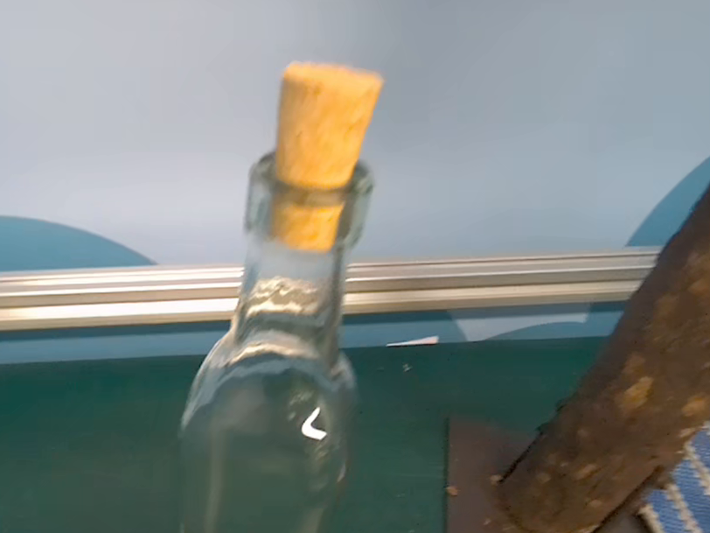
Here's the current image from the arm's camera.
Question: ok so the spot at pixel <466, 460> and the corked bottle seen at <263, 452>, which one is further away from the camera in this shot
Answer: spot at pixel <466, 460>

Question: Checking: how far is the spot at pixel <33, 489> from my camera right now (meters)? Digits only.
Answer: 0.326

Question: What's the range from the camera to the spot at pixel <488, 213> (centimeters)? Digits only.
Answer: 54.9

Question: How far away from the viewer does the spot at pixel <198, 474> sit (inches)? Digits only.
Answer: 6.9

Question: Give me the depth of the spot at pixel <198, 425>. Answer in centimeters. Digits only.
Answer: 17.2

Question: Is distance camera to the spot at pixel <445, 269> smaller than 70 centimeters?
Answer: yep

